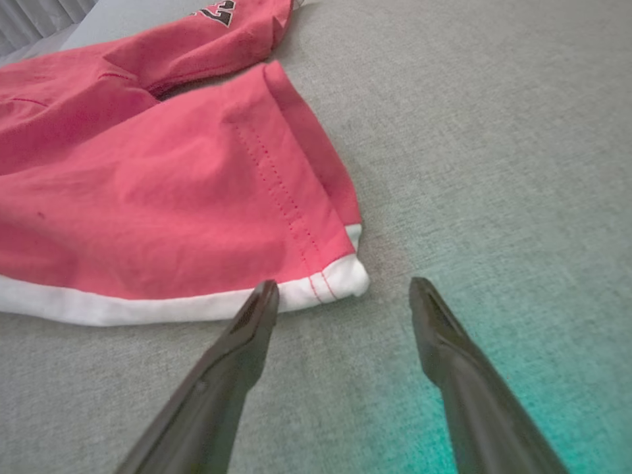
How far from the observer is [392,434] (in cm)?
8.9

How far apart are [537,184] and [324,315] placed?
9.5 cm

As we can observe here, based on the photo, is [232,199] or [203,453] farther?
[232,199]

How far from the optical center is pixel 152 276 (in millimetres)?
117

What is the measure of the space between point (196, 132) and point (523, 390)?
0.478ft

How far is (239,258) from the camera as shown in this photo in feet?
0.374

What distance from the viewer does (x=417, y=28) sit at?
0.694ft

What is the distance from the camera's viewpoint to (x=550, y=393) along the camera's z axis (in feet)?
0.276

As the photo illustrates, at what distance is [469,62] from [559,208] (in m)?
0.104

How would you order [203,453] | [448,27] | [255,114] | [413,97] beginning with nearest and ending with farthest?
[203,453] → [255,114] → [413,97] → [448,27]

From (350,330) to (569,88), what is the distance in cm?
15.3

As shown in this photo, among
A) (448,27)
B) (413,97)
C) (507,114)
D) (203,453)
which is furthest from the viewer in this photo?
(448,27)

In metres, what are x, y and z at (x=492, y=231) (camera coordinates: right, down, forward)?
(0.064, -0.002, 0.113)

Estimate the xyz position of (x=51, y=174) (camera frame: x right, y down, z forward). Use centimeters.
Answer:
(-11.3, -2.6, 14.6)

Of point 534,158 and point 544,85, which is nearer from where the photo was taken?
point 534,158

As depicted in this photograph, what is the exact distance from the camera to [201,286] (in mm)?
116

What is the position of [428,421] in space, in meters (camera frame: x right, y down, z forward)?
(0.033, 0.054, 0.088)

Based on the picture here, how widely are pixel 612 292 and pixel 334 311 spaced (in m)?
0.089

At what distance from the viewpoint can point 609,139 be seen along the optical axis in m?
0.124

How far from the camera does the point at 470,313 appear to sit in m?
0.100

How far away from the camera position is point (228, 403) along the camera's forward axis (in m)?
0.069

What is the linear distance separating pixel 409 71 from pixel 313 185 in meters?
0.112

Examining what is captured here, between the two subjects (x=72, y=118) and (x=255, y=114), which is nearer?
(x=255, y=114)
